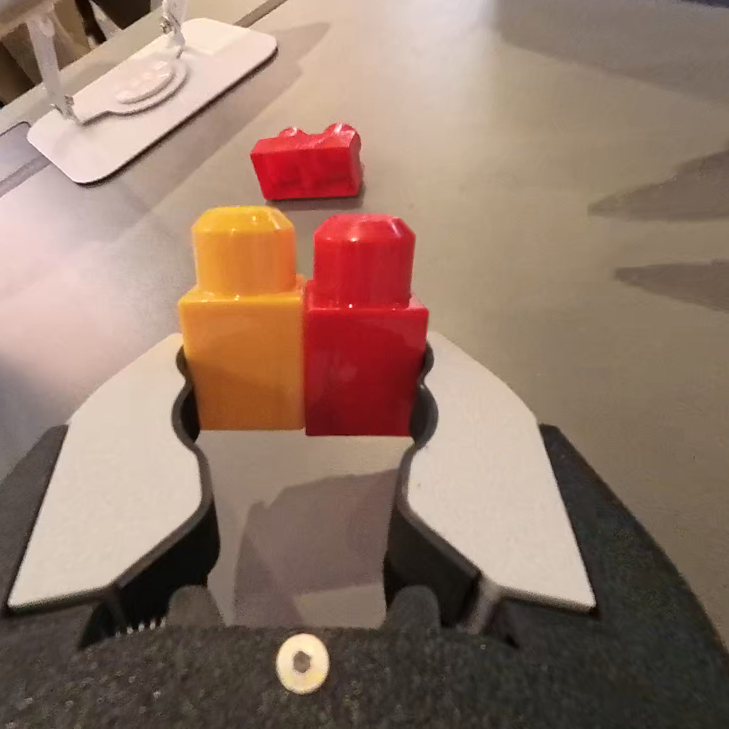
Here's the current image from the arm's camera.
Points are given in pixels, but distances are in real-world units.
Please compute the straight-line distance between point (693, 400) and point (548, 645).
163 mm.
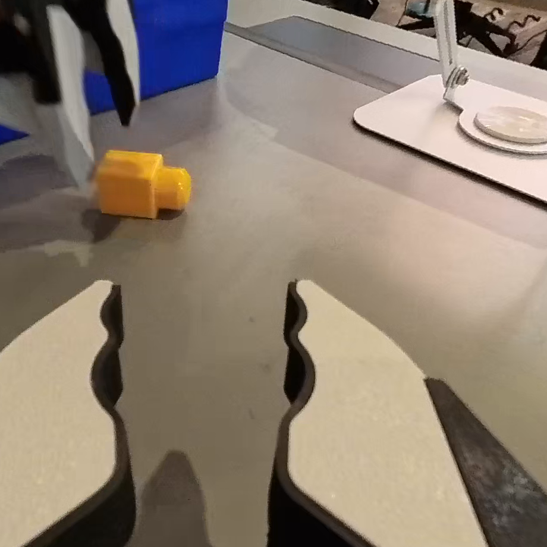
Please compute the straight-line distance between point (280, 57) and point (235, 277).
377 mm.
